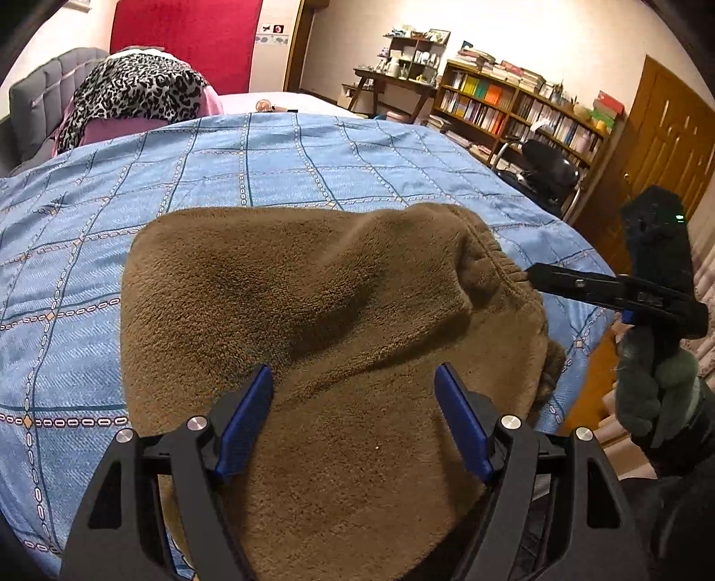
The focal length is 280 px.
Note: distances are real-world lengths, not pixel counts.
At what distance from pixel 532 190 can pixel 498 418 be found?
168.4cm

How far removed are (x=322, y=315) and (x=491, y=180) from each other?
2.452 ft

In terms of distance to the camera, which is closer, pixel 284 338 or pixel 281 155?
pixel 284 338

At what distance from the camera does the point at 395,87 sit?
256.5cm

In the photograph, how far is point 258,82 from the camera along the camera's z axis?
2.48 metres

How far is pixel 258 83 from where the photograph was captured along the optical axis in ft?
8.13

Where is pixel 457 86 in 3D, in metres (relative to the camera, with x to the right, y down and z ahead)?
(0.957, -1.925, 1.870)

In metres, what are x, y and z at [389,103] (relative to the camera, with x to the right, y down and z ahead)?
(0.424, -2.346, 2.749)

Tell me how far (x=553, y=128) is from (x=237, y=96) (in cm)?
255.1

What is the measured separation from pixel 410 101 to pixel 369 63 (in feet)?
3.47

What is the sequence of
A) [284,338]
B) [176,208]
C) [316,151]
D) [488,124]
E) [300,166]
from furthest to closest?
1. [488,124]
2. [316,151]
3. [300,166]
4. [176,208]
5. [284,338]

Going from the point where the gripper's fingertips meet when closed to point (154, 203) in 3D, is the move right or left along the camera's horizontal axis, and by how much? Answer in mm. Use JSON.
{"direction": "left", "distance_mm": 295}

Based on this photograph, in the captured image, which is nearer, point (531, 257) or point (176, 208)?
point (176, 208)

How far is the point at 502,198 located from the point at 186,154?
2.414 ft

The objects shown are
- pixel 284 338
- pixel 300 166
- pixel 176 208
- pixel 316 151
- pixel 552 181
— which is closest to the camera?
pixel 284 338

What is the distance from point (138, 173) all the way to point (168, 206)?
0.592 feet

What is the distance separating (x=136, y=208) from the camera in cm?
29.6

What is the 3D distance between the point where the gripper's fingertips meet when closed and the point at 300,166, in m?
0.45

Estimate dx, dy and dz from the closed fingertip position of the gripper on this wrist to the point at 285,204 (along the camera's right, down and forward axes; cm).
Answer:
(-9.8, -16.6, 24.2)

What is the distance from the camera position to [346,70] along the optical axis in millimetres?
3112

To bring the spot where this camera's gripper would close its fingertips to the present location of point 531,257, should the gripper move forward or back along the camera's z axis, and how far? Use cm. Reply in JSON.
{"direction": "forward", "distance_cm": 27.3}

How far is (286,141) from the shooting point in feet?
1.79

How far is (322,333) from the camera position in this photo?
130 millimetres

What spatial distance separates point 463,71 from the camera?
1.74 meters

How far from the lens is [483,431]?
67 millimetres

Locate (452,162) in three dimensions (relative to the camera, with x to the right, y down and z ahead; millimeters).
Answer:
(277, -376, 680)

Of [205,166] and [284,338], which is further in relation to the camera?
[205,166]
